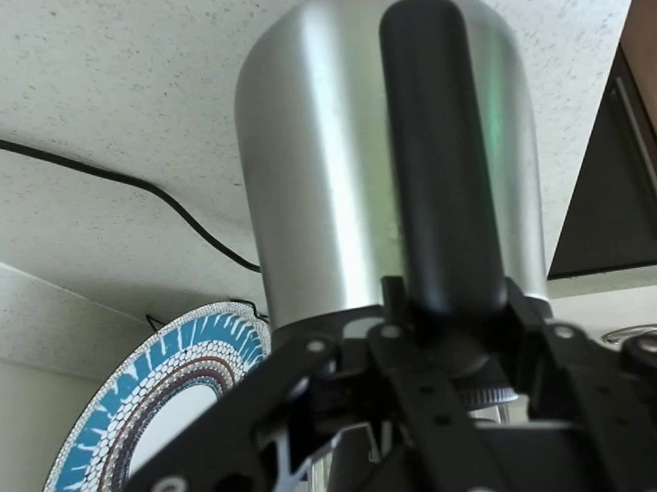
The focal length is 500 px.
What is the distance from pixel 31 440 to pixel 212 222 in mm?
351

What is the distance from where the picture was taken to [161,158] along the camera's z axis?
41.6 cm

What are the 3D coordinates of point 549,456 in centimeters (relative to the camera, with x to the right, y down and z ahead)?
(3.9, 3.7, 8.6)

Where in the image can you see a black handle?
(443, 156)

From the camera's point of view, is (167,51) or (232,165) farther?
(232,165)

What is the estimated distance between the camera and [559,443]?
8.9cm

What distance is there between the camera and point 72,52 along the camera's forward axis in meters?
0.314

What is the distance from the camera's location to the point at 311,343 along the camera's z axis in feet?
0.389

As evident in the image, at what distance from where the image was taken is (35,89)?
0.342 meters

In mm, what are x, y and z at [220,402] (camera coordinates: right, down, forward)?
(-21, 31, 100)

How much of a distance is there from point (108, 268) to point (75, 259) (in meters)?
0.038

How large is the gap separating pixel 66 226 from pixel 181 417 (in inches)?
13.15

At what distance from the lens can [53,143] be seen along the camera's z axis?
1.293 feet

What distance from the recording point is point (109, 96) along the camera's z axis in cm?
35.0

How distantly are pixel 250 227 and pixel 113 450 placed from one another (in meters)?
0.321

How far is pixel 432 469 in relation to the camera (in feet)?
0.240

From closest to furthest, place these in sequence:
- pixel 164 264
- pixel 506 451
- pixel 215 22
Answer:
pixel 506 451, pixel 215 22, pixel 164 264

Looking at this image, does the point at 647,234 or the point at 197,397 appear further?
the point at 647,234
